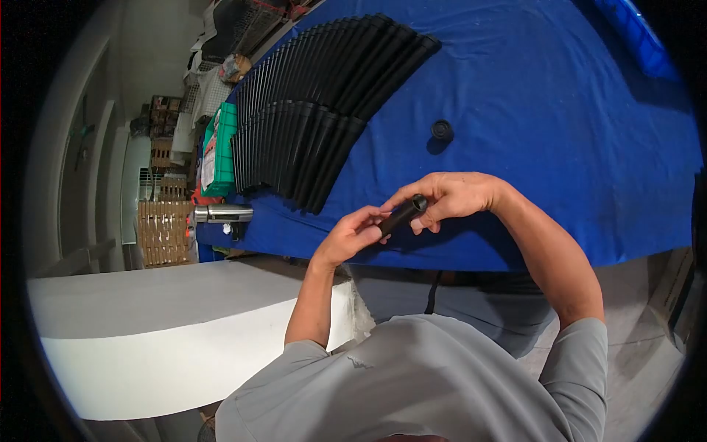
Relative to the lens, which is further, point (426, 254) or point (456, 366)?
point (426, 254)

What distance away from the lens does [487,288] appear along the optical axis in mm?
417

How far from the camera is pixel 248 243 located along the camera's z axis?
848mm

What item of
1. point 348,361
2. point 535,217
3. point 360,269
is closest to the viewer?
point 535,217

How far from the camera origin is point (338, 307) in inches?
51.47

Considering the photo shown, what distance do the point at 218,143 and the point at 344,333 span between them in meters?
1.260

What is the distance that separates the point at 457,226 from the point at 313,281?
26.3 cm

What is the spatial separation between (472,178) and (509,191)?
5.3cm

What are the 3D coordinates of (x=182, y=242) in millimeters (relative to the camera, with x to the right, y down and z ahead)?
(-3364, 334, 3094)

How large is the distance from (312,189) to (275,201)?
0.697 ft

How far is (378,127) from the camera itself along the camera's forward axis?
0.440m

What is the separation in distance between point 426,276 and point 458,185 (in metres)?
0.332

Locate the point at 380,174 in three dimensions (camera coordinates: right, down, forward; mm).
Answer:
(28, -98, 444)

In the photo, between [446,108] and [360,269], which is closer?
[446,108]

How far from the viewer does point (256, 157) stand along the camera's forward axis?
0.643 metres

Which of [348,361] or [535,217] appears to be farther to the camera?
[348,361]

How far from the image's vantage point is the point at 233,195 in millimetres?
978

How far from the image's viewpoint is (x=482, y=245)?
328 millimetres

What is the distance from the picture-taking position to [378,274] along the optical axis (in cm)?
59.9

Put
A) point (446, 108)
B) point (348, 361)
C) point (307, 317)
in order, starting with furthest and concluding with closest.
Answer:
point (307, 317)
point (446, 108)
point (348, 361)

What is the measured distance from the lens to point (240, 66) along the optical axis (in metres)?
2.201

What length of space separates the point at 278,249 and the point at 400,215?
0.465 meters

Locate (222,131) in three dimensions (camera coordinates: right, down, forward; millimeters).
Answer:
(-621, -400, 765)
